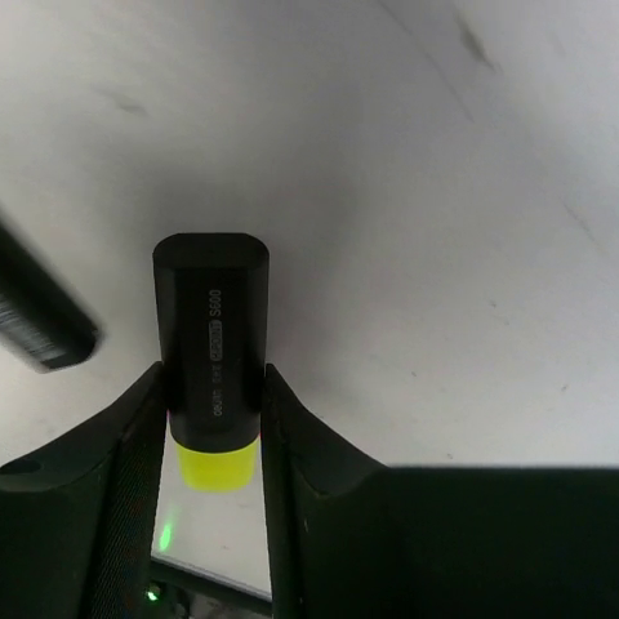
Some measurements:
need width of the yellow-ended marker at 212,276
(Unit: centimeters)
2.5 cm
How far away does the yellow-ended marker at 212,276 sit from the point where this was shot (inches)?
4.1 in
